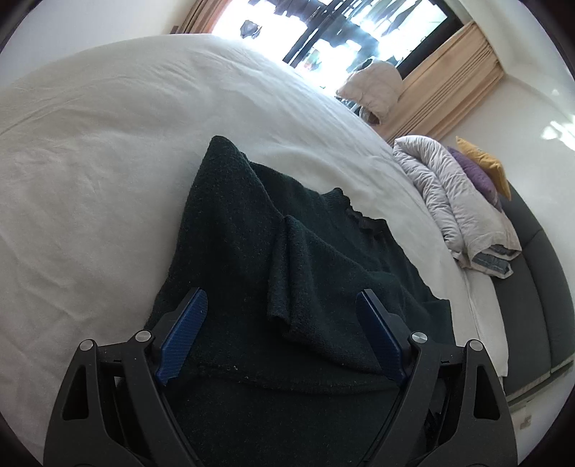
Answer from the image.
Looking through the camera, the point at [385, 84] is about 61 inches away.
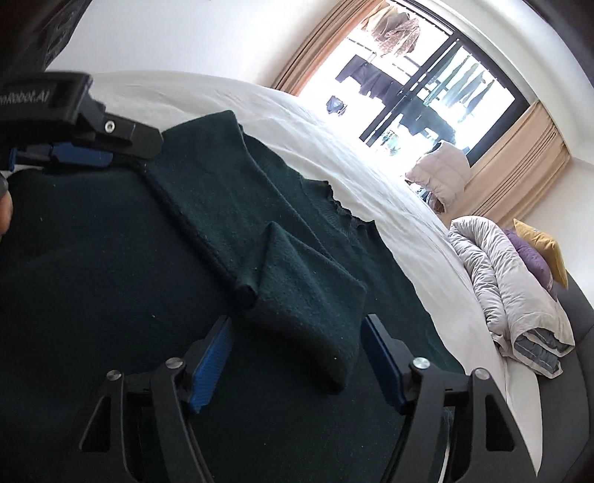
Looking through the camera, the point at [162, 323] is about 4 inches away.
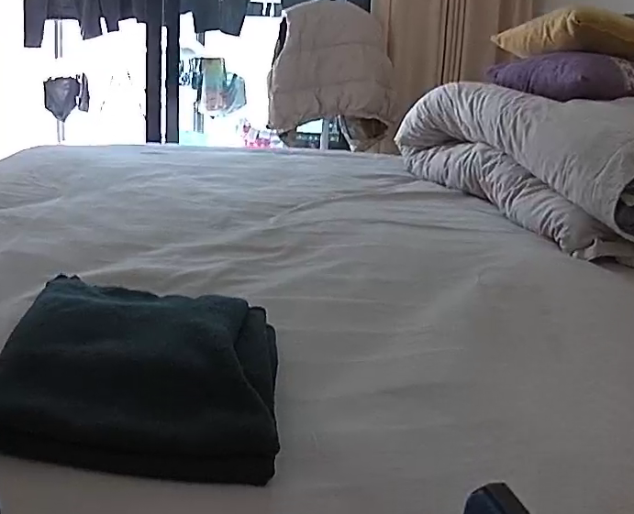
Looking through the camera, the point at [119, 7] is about 124 inches away.
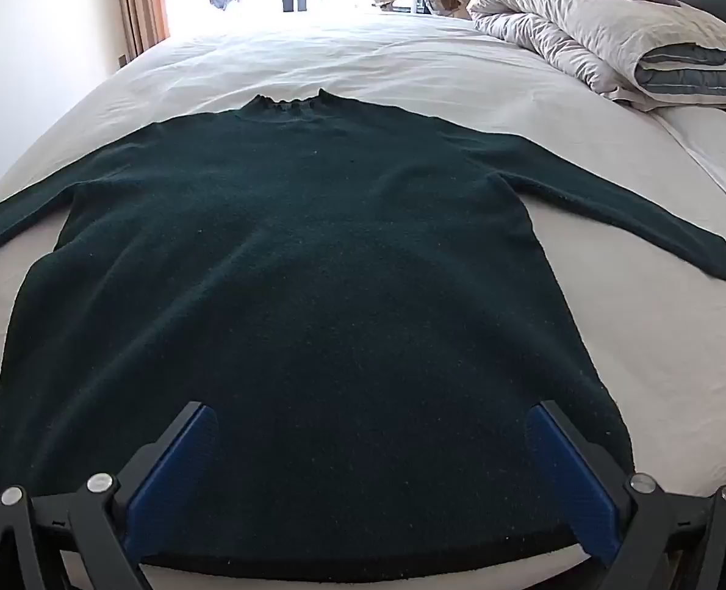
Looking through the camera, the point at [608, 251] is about 13 inches away.
